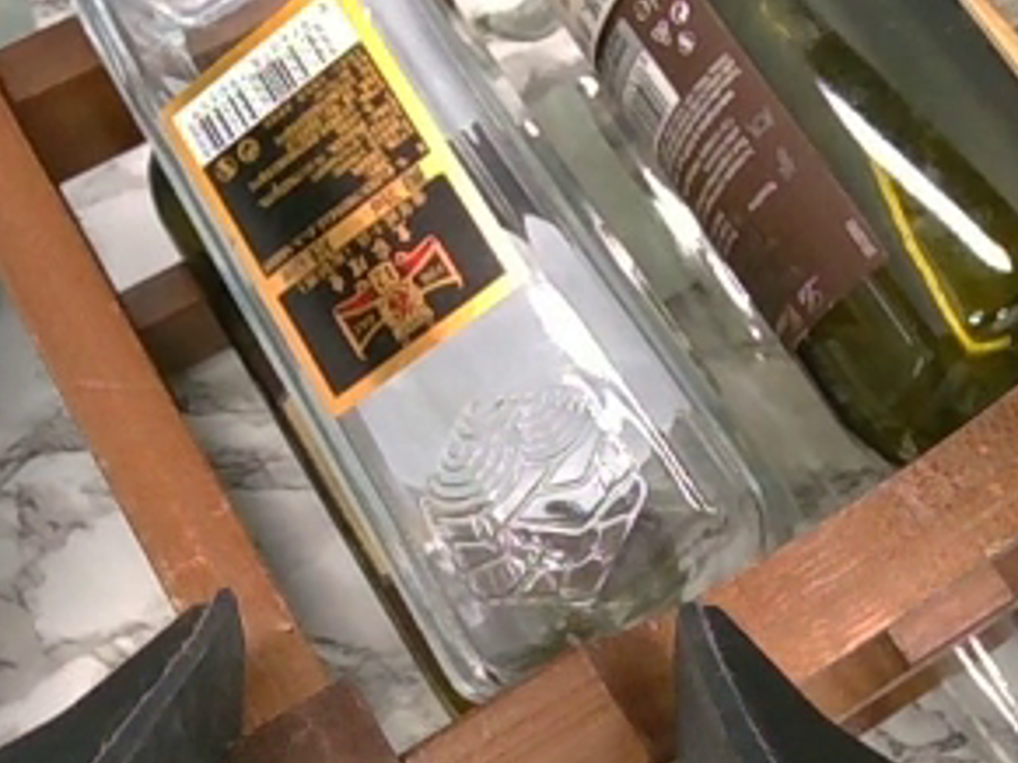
Operator: How much jaw opening does the tan label seen at x=320, y=166 require? Tell me briefly.
Robot: 4.5 centimetres, roughly.
Operator: Any idea how far the wine bottle seen at x=498, y=404 is from the tan label seen at x=320, y=166? Tell me briefly.
Robot: Around 5.6 centimetres.
Operator: The wine bottle seen at x=498, y=404 — depth? Tell me briefly.
Robot: 24.0 centimetres.
